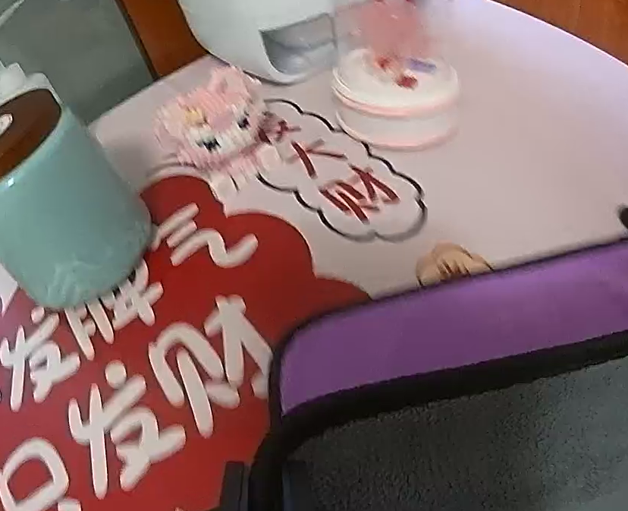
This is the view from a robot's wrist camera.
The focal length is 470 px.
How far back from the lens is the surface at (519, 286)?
27.0 cm
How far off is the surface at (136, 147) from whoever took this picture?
42.3 cm
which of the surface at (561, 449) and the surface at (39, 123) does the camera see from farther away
the surface at (39, 123)
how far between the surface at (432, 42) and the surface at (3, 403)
42.7 cm
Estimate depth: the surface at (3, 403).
27.0 cm
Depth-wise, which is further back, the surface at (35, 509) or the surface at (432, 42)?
the surface at (432, 42)
